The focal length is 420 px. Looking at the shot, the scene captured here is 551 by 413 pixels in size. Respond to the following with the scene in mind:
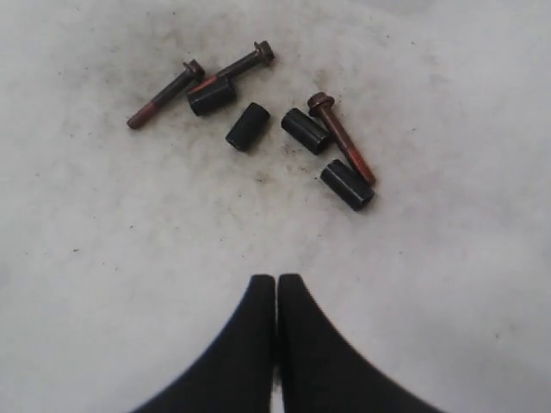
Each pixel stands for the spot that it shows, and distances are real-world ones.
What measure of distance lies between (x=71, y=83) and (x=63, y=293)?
17.9 centimetres

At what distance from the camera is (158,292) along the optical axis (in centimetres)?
29.7

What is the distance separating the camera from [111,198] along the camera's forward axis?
1.077ft

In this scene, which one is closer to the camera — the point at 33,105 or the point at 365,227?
the point at 365,227

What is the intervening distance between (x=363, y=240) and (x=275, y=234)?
59mm

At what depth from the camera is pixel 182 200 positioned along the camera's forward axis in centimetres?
31.4

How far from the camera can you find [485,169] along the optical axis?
0.268m

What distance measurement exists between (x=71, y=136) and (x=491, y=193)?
1.049 feet

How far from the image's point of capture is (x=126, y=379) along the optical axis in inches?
11.25

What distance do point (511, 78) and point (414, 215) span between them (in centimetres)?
11.3

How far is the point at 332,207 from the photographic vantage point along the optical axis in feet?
0.935

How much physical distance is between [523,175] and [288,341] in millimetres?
233

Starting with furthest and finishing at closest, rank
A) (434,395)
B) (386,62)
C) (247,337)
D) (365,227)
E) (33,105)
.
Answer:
1. (33,105)
2. (386,62)
3. (365,227)
4. (434,395)
5. (247,337)

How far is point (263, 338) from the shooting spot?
0.084m

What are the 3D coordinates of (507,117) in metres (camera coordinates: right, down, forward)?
(0.148, -0.046, 0.275)

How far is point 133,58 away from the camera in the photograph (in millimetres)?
363

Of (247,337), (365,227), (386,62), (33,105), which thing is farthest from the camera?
(33,105)

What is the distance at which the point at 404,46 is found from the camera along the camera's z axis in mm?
307

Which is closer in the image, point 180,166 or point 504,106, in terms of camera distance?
point 504,106

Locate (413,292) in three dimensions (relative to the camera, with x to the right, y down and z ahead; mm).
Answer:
(83, 63, 258)

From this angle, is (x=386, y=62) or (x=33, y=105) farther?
(x=33, y=105)

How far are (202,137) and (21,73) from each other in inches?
7.74

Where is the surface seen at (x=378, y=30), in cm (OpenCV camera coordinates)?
(7.5, -11.7, 31.6)
